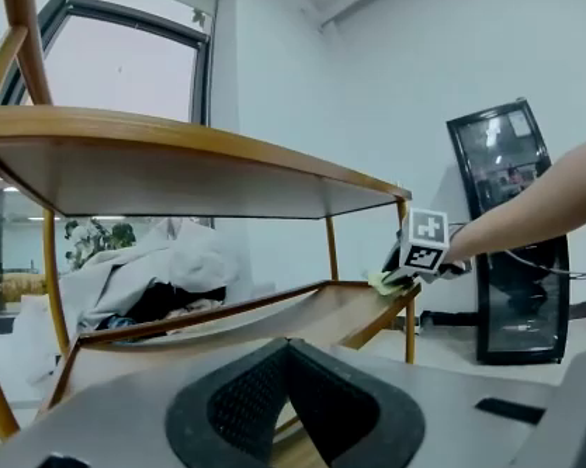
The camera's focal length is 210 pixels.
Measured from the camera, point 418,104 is one hundred fifteen centimetres away.
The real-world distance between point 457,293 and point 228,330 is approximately one hundred twenty-nine centimetres.
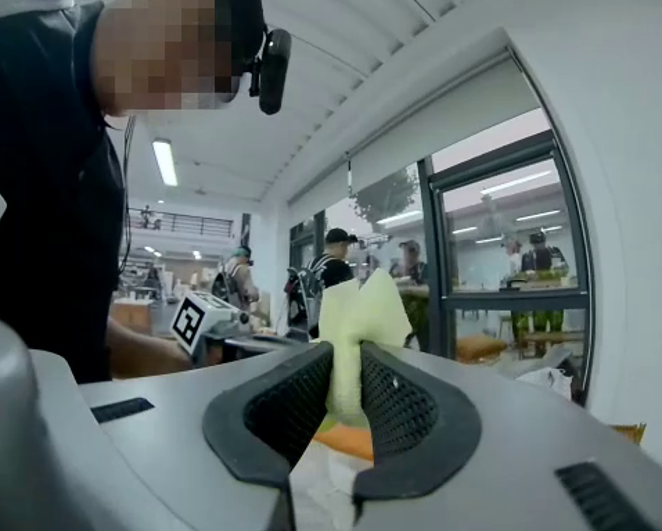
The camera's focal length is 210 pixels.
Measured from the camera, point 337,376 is ten centimetres away.
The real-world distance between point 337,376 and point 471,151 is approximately one hundred forty-one centimetres.
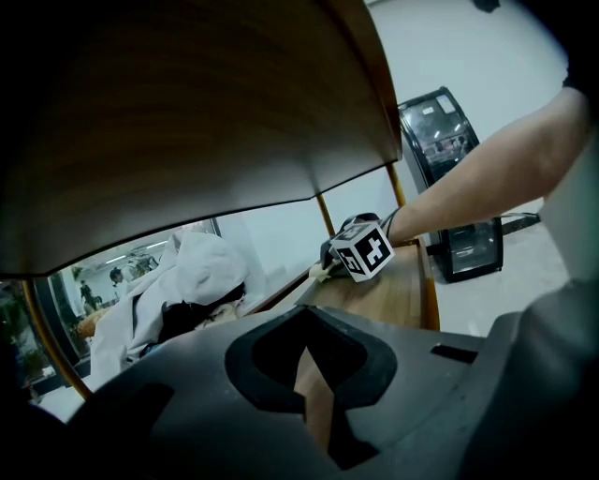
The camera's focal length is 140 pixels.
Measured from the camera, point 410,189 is eighty-nine centimetres away.
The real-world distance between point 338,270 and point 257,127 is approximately thirty-two centimetres.
